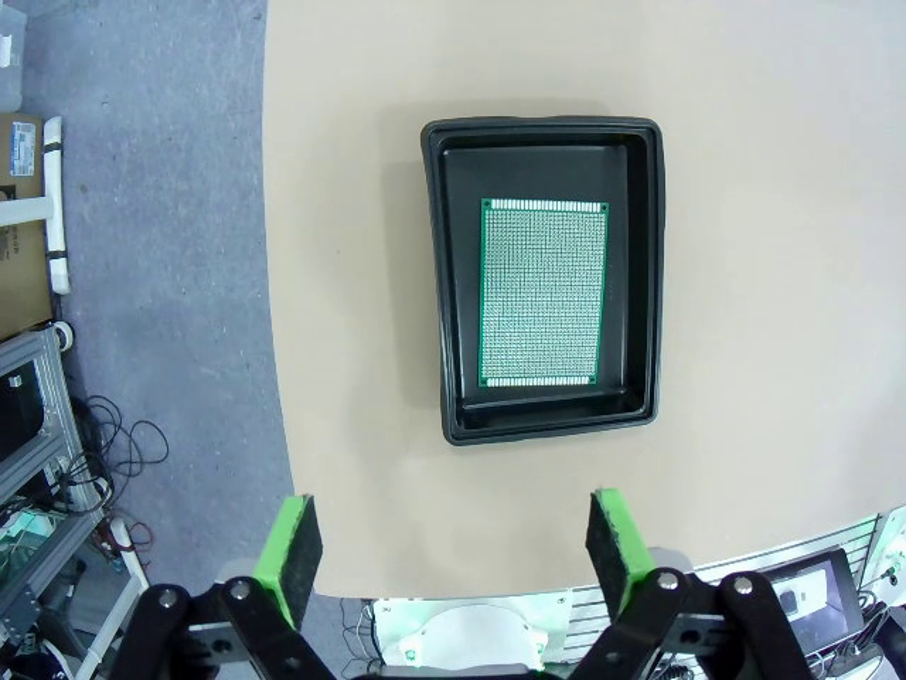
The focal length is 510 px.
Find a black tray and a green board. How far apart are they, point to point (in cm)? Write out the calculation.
Black tray: pixel (558, 159), depth ≈ 29.0 cm
Green board: pixel (542, 247), depth ≈ 30.6 cm
Gap across the image ≈ 5.3 cm
Depth gap = 30.6 - 29.0 = 1.6 cm
Straight-line distance = √(gap across the image² + depth gap²) = √(5.3² + 1.6²) = 5.5 cm
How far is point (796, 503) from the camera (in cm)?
38.9
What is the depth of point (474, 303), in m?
0.32
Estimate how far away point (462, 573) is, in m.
0.38
